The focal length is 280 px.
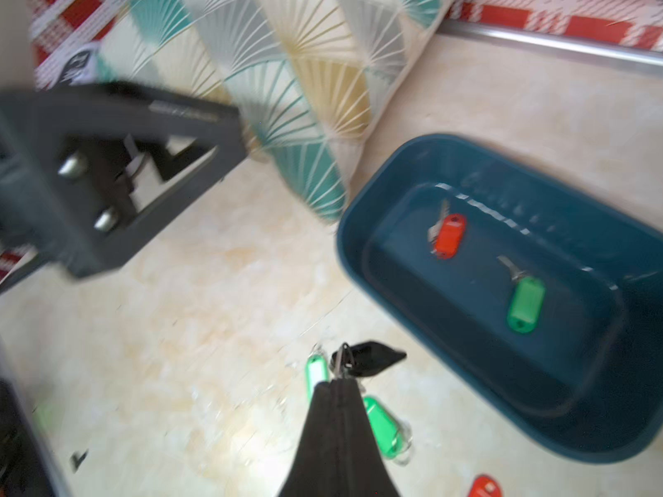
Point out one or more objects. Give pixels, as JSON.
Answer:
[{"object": "black-tagged key", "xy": [366, 358]}]

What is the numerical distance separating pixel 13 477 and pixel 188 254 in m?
0.288

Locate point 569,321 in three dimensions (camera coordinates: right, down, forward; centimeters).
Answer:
(20.7, 5.9, 24.2)

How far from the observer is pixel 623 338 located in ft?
0.721

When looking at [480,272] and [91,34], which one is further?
[91,34]

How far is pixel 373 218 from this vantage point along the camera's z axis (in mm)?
310

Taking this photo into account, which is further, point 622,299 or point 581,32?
point 581,32

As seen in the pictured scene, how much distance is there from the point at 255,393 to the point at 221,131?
0.835 feet

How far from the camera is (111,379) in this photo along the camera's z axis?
344 millimetres

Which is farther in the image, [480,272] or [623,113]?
[623,113]

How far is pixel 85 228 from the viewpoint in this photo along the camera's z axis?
111mm

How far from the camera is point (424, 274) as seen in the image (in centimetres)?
28.8

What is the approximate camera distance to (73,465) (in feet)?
1.044

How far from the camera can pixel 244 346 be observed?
0.314 metres

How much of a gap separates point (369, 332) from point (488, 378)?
0.110m

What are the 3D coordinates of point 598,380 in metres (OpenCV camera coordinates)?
(0.210, 0.097, 0.219)

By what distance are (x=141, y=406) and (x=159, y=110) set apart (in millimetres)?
338

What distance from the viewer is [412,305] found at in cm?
28.1
